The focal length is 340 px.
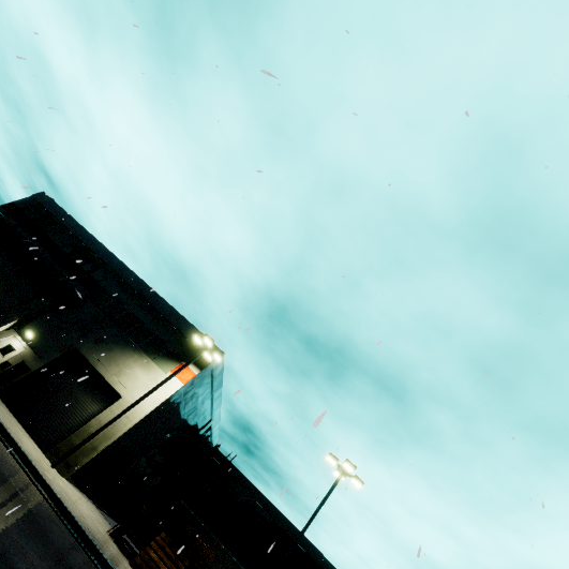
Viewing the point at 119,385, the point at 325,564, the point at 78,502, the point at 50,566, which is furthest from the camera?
the point at 325,564

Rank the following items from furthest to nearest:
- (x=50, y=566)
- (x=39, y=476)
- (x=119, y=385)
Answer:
(x=119, y=385) → (x=39, y=476) → (x=50, y=566)

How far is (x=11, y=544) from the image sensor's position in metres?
6.60

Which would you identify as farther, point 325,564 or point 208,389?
point 325,564

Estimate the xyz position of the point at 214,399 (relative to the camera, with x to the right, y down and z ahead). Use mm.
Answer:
(-5844, 9872, 28586)

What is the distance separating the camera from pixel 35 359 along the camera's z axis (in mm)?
22261

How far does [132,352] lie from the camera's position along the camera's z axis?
23594mm

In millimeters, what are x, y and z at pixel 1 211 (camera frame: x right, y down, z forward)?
(-23152, -5654, 30128)

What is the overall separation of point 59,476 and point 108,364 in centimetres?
714

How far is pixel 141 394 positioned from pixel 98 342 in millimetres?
5081

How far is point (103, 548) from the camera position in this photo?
12603 mm

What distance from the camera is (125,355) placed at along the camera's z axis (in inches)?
920

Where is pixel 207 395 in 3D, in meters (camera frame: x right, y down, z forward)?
(-6.22, 9.23, 27.52)

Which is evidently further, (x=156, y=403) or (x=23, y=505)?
(x=156, y=403)

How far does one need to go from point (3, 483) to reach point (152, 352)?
14.8 meters

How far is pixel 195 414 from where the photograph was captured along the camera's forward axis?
2789cm

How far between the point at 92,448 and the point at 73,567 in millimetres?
11480

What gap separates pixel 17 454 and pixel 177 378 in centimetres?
989

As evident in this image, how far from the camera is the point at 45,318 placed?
2430 cm

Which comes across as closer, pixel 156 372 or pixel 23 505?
pixel 23 505

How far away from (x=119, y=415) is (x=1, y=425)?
578 cm

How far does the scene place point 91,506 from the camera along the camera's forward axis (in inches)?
752

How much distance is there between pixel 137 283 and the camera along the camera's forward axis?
2730cm
